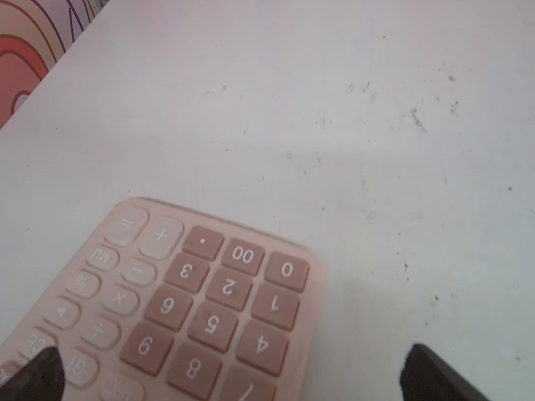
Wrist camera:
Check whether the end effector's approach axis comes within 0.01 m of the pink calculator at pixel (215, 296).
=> no
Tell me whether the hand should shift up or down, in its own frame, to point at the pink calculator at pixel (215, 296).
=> Move down.
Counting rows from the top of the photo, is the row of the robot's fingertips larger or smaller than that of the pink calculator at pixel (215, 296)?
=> The row number is larger for the robot's fingertips.
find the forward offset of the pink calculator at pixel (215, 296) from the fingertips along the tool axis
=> Something like 51 mm.
